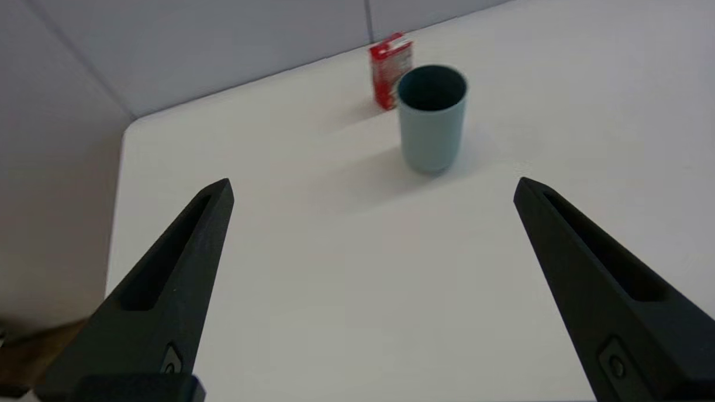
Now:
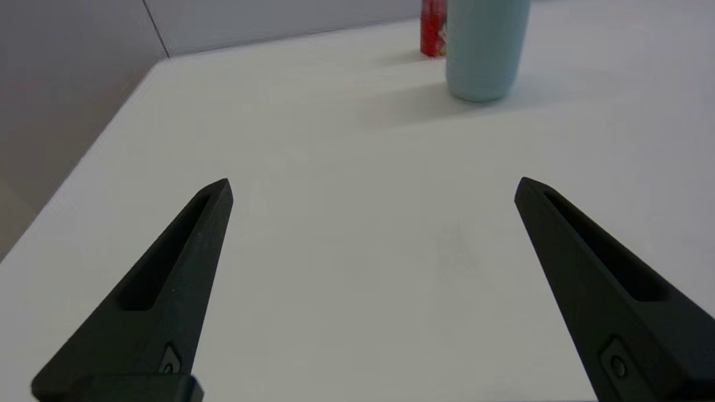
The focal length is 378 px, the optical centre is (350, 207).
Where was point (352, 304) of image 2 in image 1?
[364, 393]
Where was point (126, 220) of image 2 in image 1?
hidden
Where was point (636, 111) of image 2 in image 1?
[550, 175]
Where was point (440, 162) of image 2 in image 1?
[406, 248]
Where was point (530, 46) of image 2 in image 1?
[469, 89]
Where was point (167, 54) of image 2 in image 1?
[133, 116]
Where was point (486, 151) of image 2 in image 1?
[439, 232]
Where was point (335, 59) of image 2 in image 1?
[298, 115]
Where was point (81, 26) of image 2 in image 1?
[41, 111]
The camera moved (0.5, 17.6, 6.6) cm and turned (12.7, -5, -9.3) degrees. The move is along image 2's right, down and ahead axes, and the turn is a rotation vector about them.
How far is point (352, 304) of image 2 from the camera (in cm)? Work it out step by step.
In image 1: (364, 393)
Lens distortion: small
With the camera's turn undone = (364, 393) rotated by (-12.7, 5, 9.3) degrees = (359, 515)
Shift in y = 515 - 304 = 211 px
Pixels from centre = 515 - 207 = 308 px
Depth = (focal length * move down - pixels from centre * move ahead) / shift = (378 * 17.6 - 308 * 6.6) / 211 = (6652.8 - 2032.8) / 211 = 4620 / 211 = 21.9 cm
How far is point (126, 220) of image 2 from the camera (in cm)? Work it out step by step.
In image 1: hidden, so can't triangulate
Estimated depth ≈ 30.1 cm
